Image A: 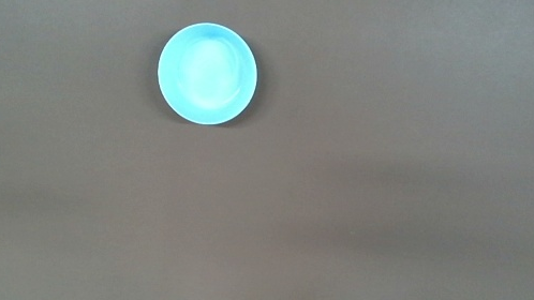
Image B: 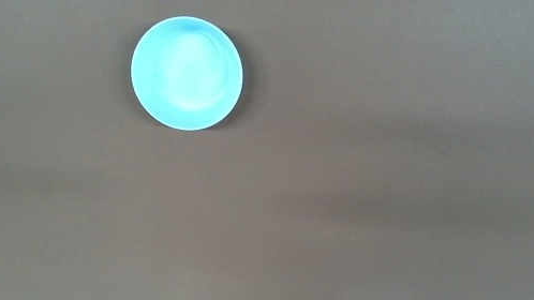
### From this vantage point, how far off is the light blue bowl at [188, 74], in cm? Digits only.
48

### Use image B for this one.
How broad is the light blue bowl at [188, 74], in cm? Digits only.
12

